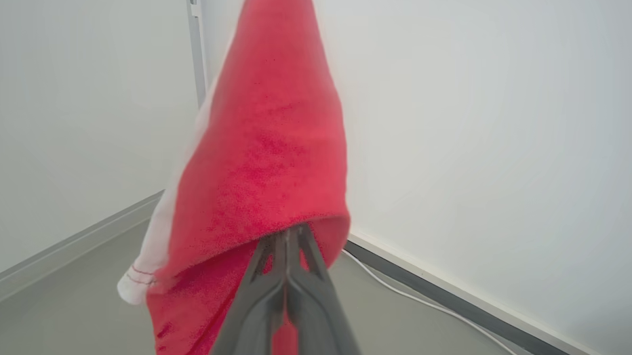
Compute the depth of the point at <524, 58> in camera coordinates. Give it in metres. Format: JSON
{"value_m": 0.504}
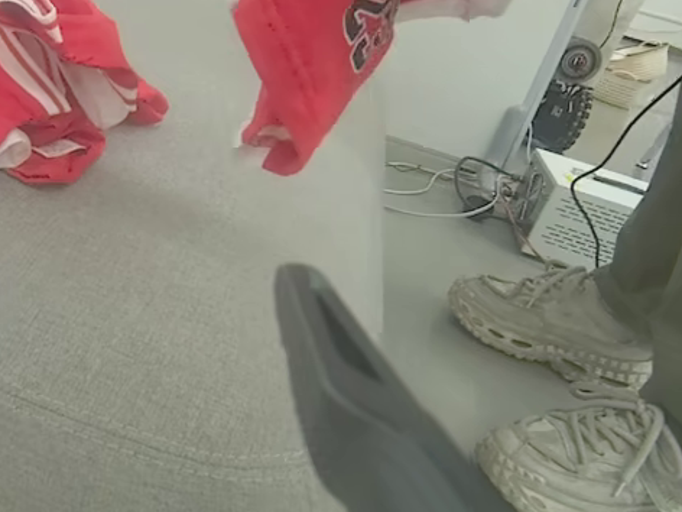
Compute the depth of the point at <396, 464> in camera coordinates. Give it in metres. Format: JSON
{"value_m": 0.076}
